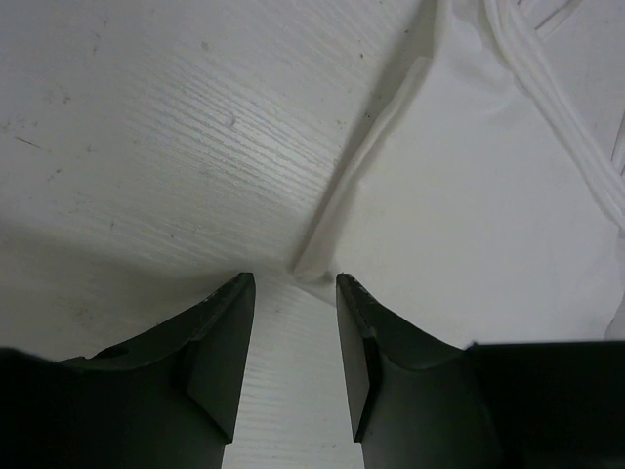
### Depth-wise, which is further back, point (536, 186) or point (40, 300)? Format: JSON
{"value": "point (536, 186)"}

### How much depth separates point (26, 203) from point (310, 297) (millimeters)? Format: JSON
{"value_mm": 62}

### Compute the depth of point (249, 144) in camera coordinates. Use millimeters. Format: JSON
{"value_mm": 142}

### Estimate the camera's range to point (496, 75). Use millimeters. Format: JSON
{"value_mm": 208}

### What's the length of the vector from point (310, 297) to point (26, 203) (millimeters)? Format: JSON
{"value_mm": 110}

